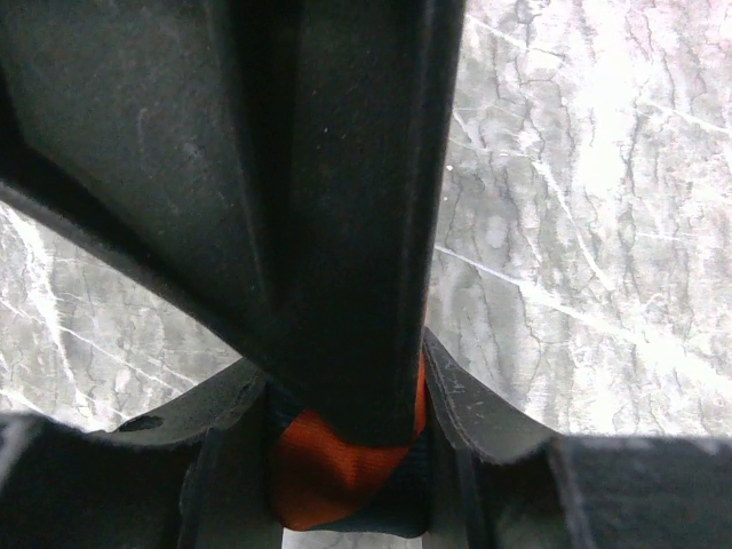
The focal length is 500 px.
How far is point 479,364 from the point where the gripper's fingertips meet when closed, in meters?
0.038

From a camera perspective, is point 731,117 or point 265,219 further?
point 731,117

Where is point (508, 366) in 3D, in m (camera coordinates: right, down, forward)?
(0.044, 0.028, 0.151)

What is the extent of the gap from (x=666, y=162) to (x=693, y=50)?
0.134 feet

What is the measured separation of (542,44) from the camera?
0.164m

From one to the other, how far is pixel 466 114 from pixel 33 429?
15.2 cm

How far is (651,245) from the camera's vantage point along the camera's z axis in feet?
0.504

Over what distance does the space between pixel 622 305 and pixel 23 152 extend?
0.507 feet

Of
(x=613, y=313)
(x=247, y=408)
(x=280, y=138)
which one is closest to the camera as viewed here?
(x=280, y=138)

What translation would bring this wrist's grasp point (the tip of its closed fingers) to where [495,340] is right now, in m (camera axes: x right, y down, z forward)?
(0.042, 0.002, 0.003)

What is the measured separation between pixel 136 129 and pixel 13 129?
0.016 metres

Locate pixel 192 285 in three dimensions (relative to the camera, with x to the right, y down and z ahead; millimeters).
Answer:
(-26, 2, 76)

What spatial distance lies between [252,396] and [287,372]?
1.1 cm

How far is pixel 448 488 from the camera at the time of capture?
7.2 cm

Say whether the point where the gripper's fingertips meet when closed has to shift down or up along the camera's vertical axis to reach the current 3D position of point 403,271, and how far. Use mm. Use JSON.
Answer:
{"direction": "up", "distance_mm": 19}

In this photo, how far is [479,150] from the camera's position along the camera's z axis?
0.160m

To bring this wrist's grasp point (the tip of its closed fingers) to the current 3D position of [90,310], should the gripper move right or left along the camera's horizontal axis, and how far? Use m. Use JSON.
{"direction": "left", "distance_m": 0.086}

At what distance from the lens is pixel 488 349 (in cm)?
15.2

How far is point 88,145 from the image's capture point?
6.5 centimetres

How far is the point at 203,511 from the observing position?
0.062m

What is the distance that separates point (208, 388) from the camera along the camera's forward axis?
93 mm

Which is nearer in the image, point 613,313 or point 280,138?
point 280,138

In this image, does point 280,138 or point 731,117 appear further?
point 731,117

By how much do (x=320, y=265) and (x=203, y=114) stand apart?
2.5 cm

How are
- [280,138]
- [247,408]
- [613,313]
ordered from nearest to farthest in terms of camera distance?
[280,138] → [247,408] → [613,313]

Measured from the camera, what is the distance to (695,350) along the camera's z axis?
5.87 inches

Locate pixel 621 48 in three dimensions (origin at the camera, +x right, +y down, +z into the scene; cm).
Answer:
(8.6, -7.6, 16.2)
